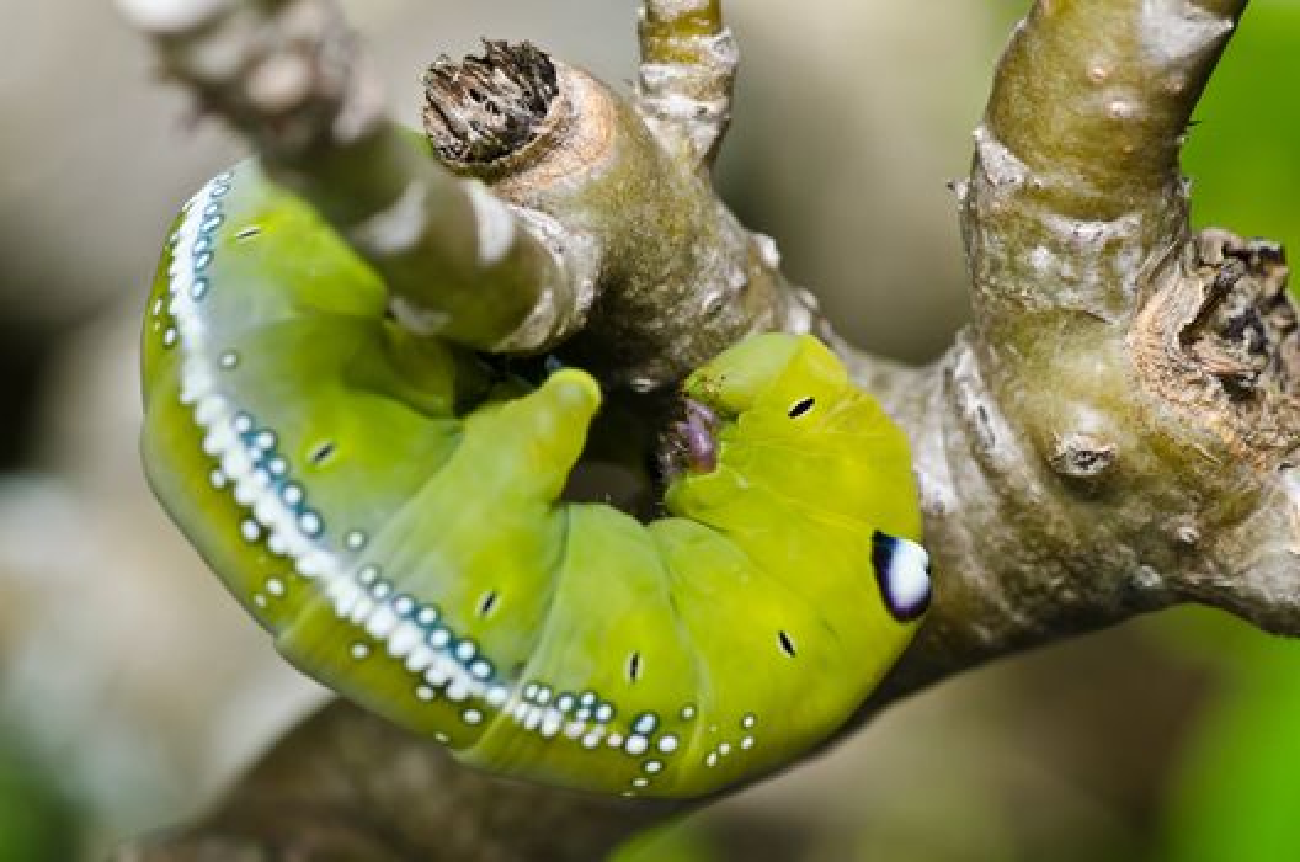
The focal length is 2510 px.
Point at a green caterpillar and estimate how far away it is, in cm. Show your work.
Pixel: (483, 525)
Opposite edges: (144, 370), (882, 666)
Span in the image = sqrt((882 - 144)^2 + (666 - 370)^2) = 795 px
Physical span ≈ 5.0 cm
Distance from the camera = focal length * physical span / span in the image = 2510 * 5.0 / 795 = 15.8 cm
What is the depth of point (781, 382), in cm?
16.7
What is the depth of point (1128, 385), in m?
0.164
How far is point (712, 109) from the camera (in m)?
0.169
